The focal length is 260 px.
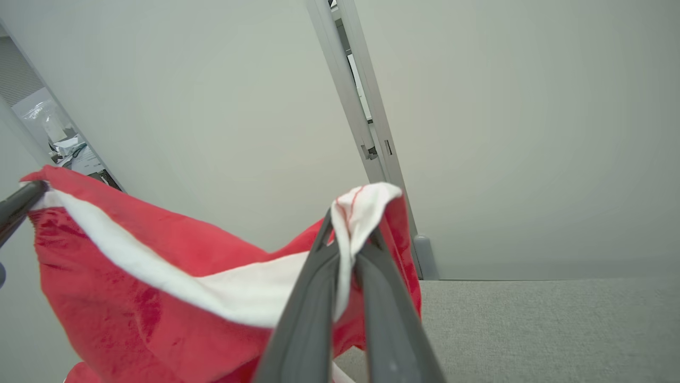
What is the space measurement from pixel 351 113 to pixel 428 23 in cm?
21.0

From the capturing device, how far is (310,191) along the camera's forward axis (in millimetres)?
687

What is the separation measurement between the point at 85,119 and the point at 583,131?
135.3 cm

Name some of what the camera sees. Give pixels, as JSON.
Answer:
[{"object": "garment", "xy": [133, 276]}]

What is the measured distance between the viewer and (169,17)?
575 mm

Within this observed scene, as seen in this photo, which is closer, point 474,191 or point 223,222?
point 474,191

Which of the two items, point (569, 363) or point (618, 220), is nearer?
point (569, 363)

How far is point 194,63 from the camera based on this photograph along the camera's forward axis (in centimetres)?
61.4

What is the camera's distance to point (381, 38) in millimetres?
465

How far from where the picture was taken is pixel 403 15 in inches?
17.22

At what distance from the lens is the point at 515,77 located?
0.426 m

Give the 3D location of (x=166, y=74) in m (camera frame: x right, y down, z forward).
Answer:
(-0.443, -0.296, 0.658)

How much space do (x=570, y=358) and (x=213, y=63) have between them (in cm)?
77.6

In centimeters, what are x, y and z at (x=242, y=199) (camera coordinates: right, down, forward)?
(-29.1, 3.0, 78.4)

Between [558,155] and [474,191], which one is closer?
[558,155]

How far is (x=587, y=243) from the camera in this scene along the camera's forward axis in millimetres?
513

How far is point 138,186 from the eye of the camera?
92.7 centimetres

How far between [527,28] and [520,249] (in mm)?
430
